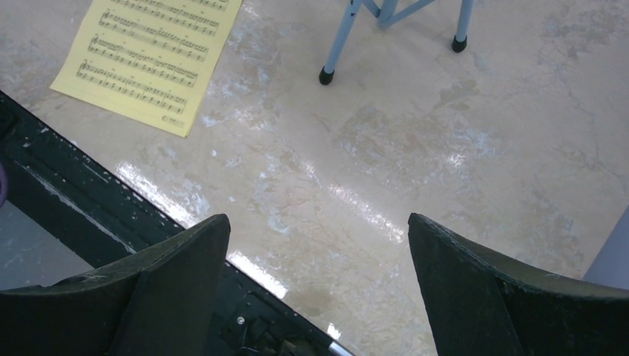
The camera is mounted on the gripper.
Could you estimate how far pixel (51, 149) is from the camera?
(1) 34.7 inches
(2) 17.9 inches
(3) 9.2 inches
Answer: 2
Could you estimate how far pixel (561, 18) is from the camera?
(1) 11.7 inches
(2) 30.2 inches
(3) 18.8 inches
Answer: 3
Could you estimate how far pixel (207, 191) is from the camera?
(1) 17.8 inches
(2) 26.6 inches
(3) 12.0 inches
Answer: 1
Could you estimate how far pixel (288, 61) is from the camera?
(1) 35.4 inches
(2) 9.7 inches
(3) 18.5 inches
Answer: 3
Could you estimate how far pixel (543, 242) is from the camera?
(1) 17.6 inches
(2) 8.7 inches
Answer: 1
